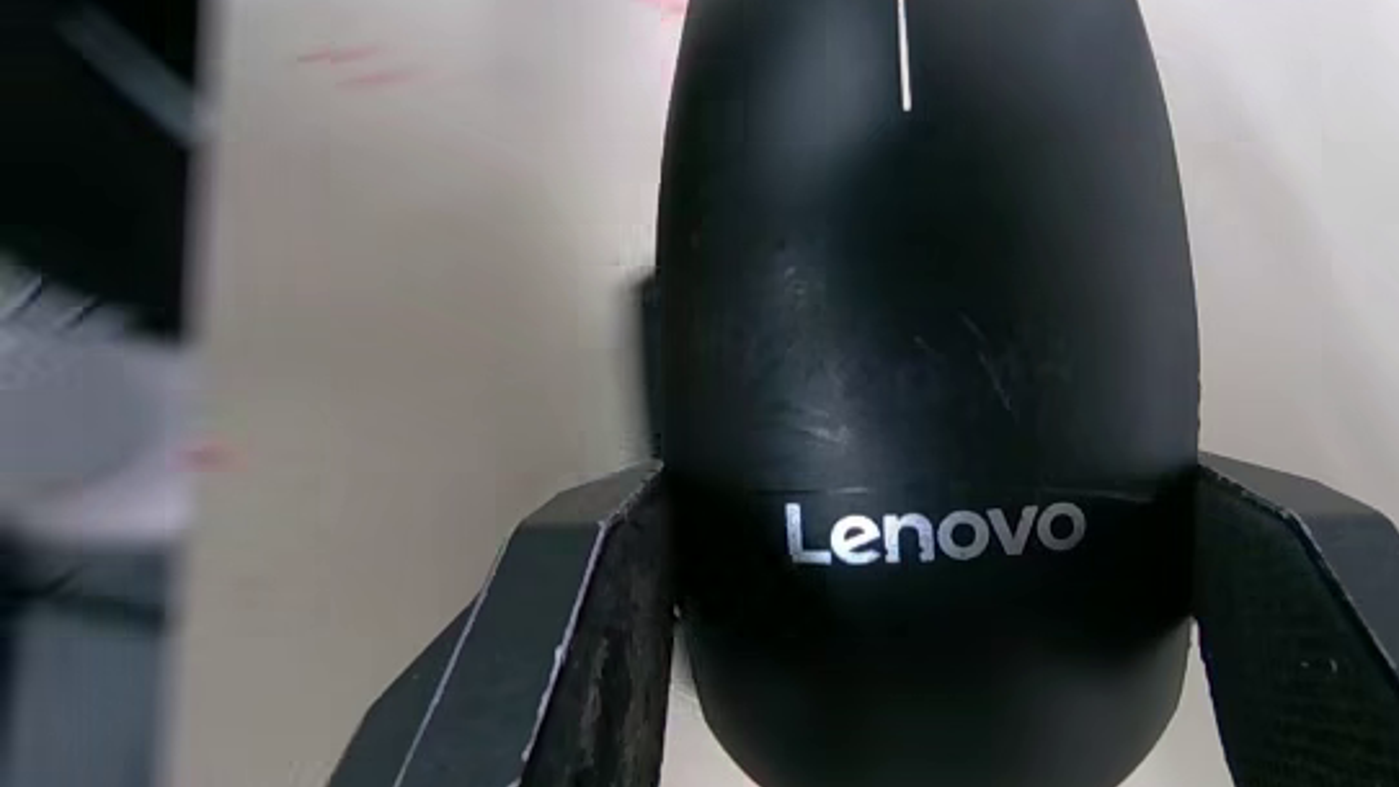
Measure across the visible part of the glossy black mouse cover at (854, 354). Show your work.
Real size ≈ 5.1 cm
Edges: (659, 354), (1196, 354)
Size in pixels = 1196 − 659 = 537 px
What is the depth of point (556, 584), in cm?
6.8
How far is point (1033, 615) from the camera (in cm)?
8.5
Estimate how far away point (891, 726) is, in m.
0.09
